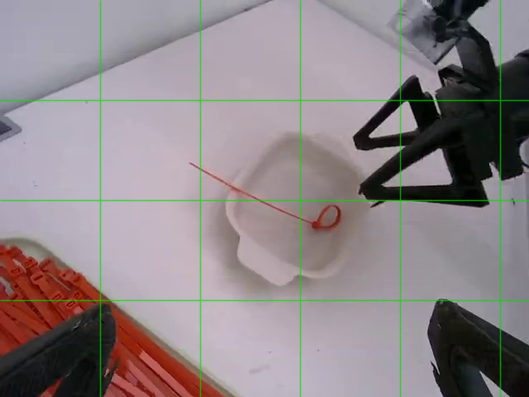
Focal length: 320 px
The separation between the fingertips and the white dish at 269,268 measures 206 mm.
